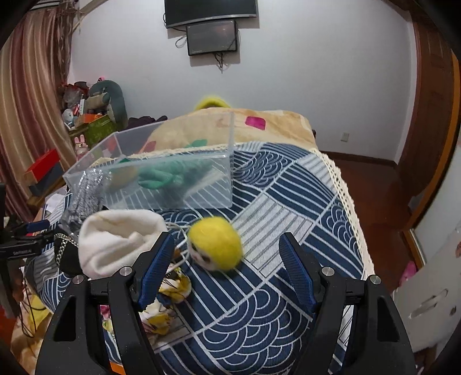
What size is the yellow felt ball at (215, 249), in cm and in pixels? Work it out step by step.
True size ≈ 4.6 cm
Edges: (209, 216), (220, 272)
Size in pixels = √((220 − 209)² + (272 − 216)²) = 57 px
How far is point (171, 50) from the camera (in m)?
1.116
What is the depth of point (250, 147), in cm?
31.1
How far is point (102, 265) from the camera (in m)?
0.096
